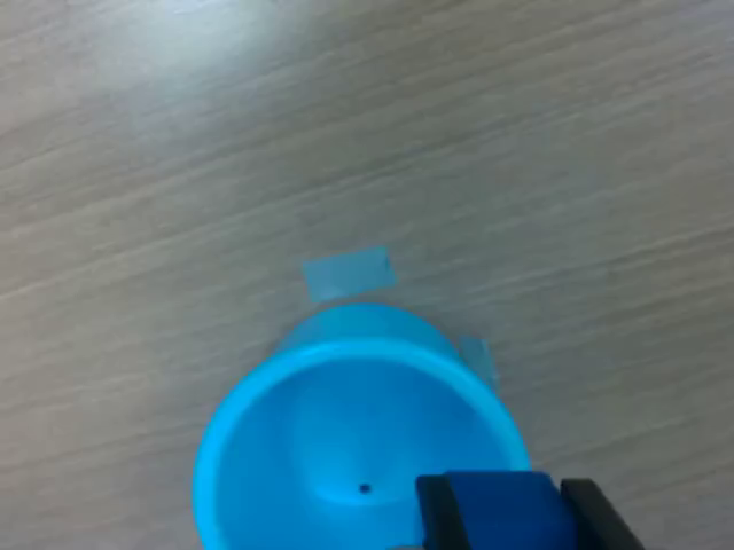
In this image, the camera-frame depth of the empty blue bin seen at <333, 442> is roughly 27.8 cm.
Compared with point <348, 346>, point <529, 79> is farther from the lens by 5.4 cm.
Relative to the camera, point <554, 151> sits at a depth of 25.8 cm.
